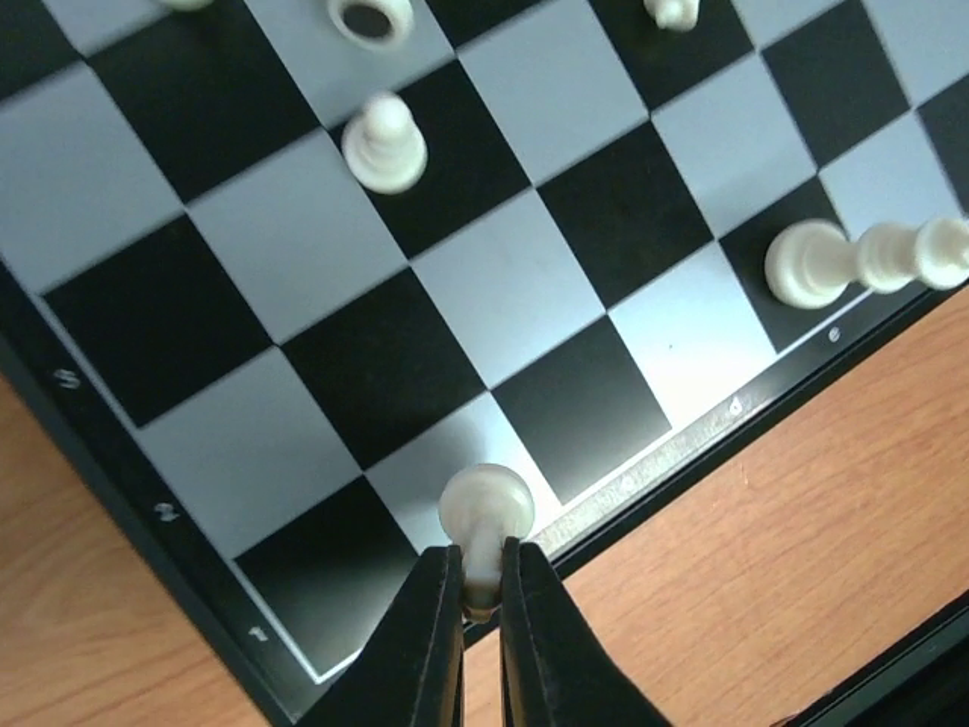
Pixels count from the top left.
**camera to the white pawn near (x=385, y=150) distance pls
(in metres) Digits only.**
0.109

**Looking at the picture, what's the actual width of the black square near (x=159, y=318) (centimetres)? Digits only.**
3.1

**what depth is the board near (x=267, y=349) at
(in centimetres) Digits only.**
11.9

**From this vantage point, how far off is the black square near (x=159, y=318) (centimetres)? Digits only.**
11.5

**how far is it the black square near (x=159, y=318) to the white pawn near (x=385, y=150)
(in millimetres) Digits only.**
55

